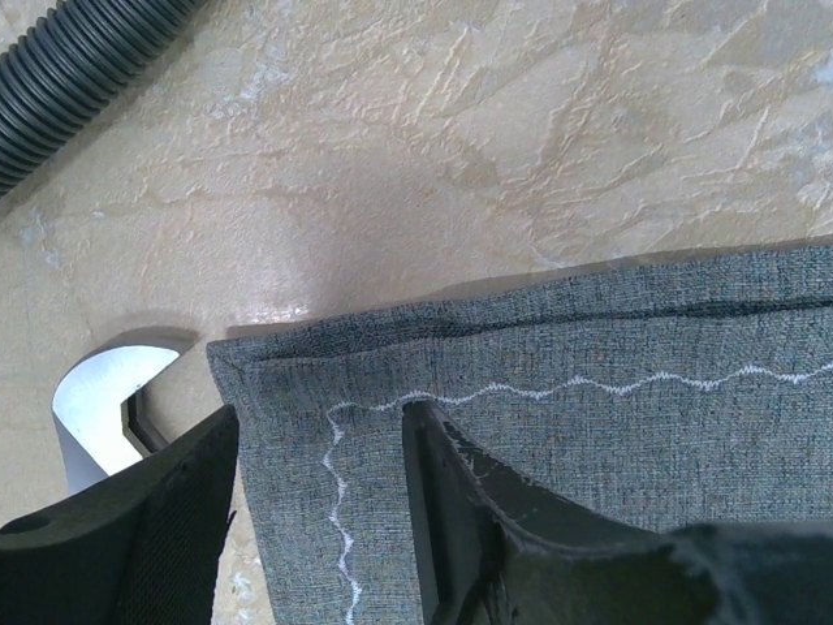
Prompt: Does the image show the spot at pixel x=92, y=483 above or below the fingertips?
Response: Below

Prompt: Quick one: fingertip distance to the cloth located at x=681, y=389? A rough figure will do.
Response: About 10 centimetres

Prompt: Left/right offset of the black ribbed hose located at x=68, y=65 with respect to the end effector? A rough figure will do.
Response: 7 centimetres left

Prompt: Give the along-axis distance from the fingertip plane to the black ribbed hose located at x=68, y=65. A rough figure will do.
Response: About 6 centimetres

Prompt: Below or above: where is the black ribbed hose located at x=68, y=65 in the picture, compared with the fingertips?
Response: Above

